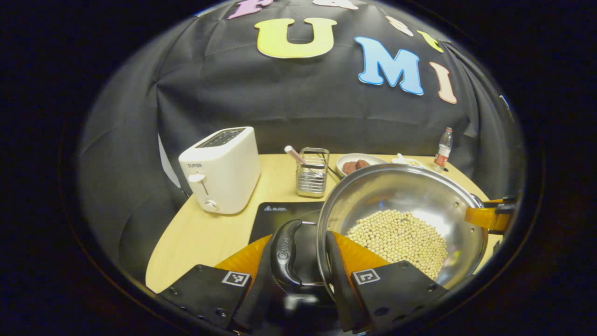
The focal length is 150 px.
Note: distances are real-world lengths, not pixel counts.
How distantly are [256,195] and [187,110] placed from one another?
0.537 meters

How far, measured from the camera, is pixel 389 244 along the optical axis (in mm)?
175

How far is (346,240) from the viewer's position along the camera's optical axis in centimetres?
12.0

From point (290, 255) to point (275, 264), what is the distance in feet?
0.052

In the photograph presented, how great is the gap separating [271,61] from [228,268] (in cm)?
63.6

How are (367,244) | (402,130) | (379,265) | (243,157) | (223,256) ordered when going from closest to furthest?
(379,265)
(367,244)
(223,256)
(243,157)
(402,130)

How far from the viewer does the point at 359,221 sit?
0.737ft

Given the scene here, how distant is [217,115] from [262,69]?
0.278m

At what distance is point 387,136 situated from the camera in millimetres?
576

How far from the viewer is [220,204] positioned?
294 mm

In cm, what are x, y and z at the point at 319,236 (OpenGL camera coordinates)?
(2.0, -7.2, -12.8)

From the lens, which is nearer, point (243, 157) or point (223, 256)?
point (223, 256)

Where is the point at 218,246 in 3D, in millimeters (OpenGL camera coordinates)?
(-164, -180, -237)

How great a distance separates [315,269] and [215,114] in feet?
2.153

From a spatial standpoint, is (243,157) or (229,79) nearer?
(243,157)

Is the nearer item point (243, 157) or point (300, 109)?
point (243, 157)

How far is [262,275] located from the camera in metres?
0.071

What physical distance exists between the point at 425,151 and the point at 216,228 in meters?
0.974

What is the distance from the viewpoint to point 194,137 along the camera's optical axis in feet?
1.823

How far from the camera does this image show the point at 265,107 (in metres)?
0.517

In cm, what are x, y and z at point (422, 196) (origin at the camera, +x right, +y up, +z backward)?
(25.4, -6.2, -21.9)

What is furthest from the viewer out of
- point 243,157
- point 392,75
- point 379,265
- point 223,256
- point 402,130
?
point 402,130

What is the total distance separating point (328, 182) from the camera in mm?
448
